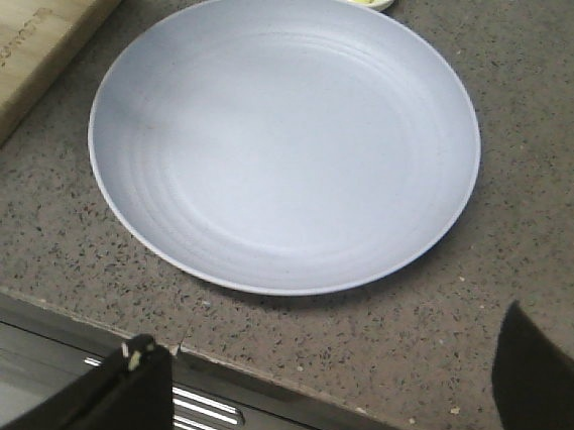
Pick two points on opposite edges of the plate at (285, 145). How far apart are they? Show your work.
Actual size ≈ 22.2 cm
Edges: (89, 147), (479, 147)
Apparent size = 479 - 89 = 390 px
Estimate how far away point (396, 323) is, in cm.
26.8
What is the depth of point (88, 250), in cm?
27.7
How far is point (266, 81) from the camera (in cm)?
34.5
